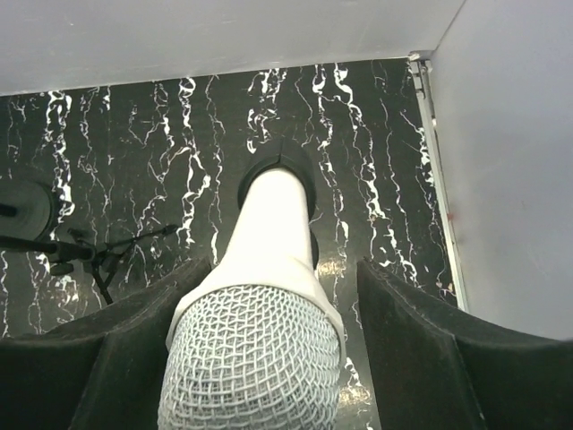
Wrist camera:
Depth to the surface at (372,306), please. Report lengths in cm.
12

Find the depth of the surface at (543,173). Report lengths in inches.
15

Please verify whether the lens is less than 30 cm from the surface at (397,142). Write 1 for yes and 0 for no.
0

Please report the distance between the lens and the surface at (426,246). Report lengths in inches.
21

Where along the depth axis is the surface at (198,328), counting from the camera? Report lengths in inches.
3

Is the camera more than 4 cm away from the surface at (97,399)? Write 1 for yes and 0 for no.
1

